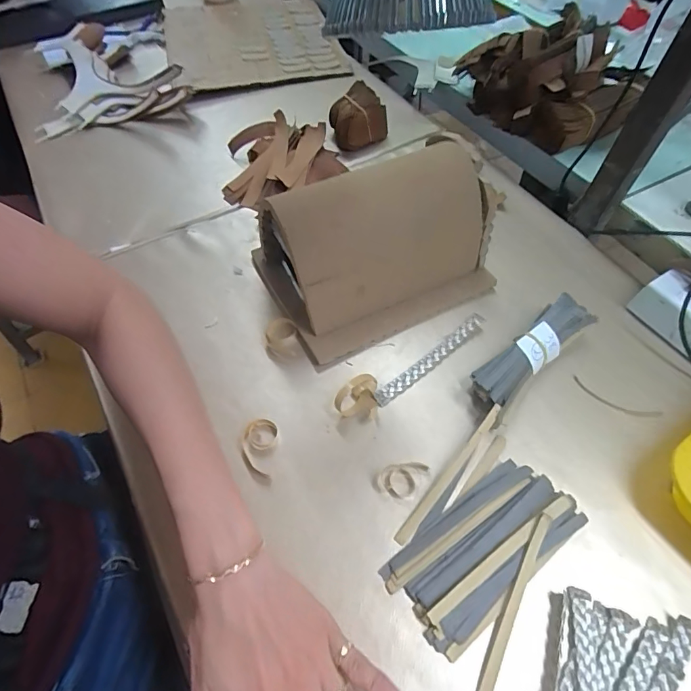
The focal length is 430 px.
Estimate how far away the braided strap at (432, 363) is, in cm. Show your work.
Edges: (375, 402), (483, 319)
Physical size ~ 12.6 cm
Size in pixels = sqrt((483 - 375)**2 + (402 - 319)**2) = 136 px
Depth = focal length * physical size / size in pixels = 430 * 12.6 / 136 = 39.8 cm
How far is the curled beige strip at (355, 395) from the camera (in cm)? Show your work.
Edges: (363, 373), (363, 422)
Physical size ~ 4.2 cm
Size in pixels = 422 - 373 = 49 px
Depth = focal length * physical size / size in pixels = 430 * 4.2 / 49 = 36.9 cm
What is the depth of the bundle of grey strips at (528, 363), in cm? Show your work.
Edges: (595, 316), (491, 428)
Physical size ~ 13.8 cm
Size in pixels = sqrt((595 - 491)**2 + (428 - 316)**2) = 153 px
Depth = focal length * physical size / size in pixels = 430 * 13.8 / 153 = 38.8 cm
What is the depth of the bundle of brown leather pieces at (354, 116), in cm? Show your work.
Edges: (357, 80), (357, 151)
Physical size ~ 9.6 cm
Size in pixels = 151 - 80 = 71 px
Depth = focal length * physical size / size in pixels = 430 * 9.6 / 71 = 58.1 cm
